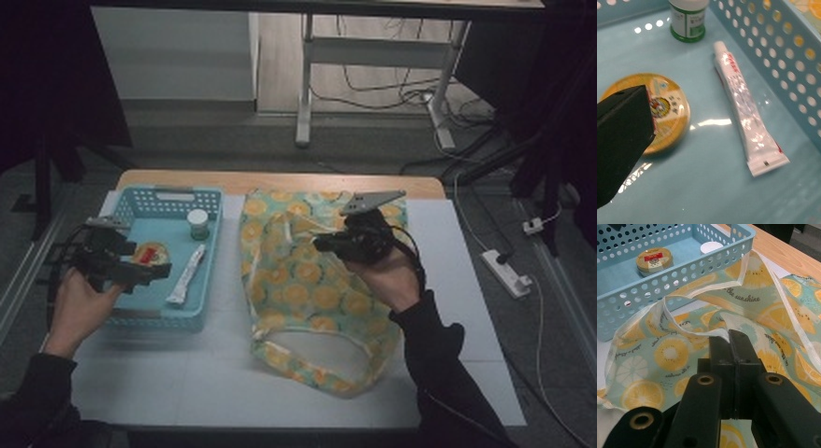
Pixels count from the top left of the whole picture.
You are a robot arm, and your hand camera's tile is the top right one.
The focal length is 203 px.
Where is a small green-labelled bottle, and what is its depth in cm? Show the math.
Position in the image: (688, 18)
Edge pixels: (671, 21), (703, 21)
Span in the image = 703 − 671 = 32 px
Real span ≈ 3.3 cm
Depth = focal length × real span ÷ span in the image = 203 × 3.3 ÷ 32 = 20.9 cm
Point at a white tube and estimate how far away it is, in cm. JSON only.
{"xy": [745, 116], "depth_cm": 18.5}
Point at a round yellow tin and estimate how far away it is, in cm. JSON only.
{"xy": [668, 112], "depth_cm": 16.6}
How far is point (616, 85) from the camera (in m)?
0.165
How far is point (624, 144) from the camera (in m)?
0.068
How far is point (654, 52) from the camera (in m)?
0.213
